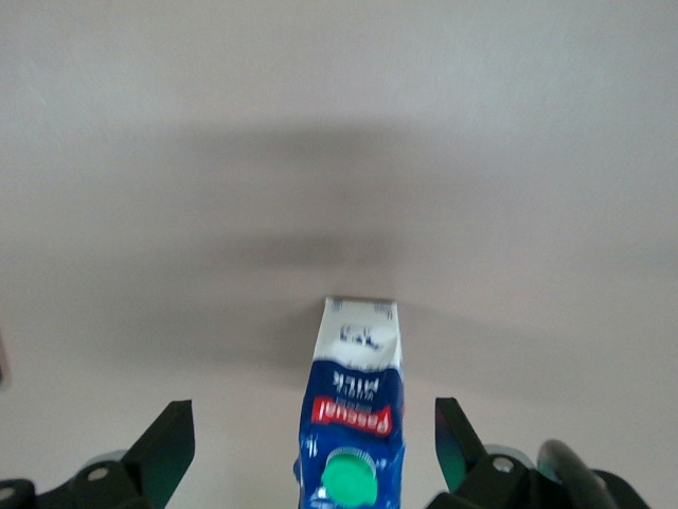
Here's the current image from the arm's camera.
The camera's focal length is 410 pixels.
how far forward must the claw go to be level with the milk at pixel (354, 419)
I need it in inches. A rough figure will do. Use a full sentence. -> Moving straight along its axis, the tool tip reaches the level of the milk at pixel (354, 419) after 4 inches.
